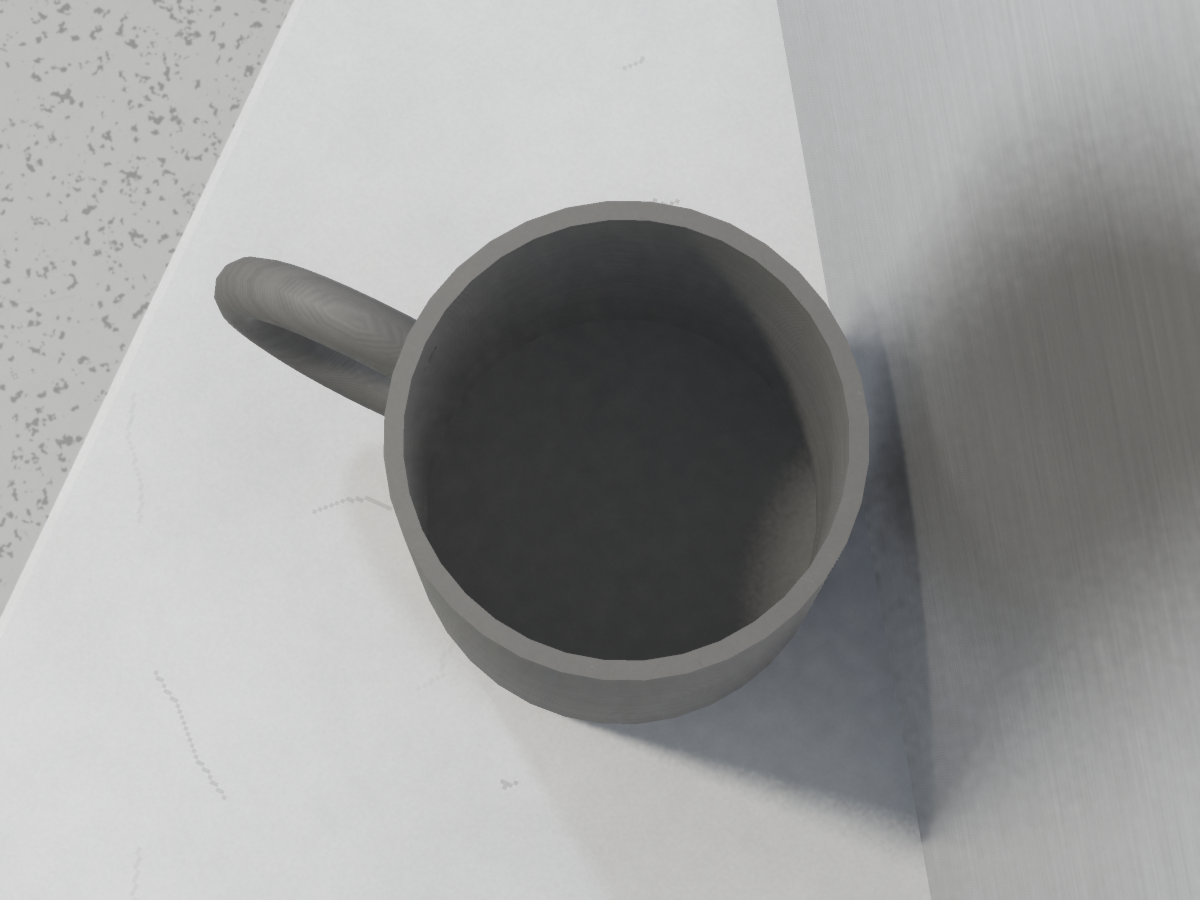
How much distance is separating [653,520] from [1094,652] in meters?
0.231

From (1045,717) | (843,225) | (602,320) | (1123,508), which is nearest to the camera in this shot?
(1123,508)

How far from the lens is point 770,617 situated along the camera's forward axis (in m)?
0.533

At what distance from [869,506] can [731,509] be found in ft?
0.080

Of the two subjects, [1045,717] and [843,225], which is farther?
[843,225]

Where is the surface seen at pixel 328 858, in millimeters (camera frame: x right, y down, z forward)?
(-47, 71, 611)

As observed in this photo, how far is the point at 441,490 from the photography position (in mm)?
617

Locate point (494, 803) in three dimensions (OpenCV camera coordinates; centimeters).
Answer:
(-1.8, 6.1, 61.3)

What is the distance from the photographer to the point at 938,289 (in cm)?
47.4

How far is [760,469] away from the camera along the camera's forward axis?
618 millimetres

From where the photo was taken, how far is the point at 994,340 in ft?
1.407

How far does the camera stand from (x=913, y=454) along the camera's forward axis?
53.3cm

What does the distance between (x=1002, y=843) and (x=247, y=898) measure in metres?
0.164

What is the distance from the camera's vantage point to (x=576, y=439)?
61.8 centimetres

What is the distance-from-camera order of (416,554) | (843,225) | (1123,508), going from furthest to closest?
(843,225) > (416,554) > (1123,508)

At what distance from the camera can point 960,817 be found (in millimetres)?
546

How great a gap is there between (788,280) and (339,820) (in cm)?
13.6

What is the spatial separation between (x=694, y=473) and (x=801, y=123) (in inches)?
2.56

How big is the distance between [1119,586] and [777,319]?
0.205m

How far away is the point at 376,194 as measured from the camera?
0.629 m

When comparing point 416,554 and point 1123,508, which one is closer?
point 1123,508

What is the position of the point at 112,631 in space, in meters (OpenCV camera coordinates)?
(-0.085, 0.032, 0.617)
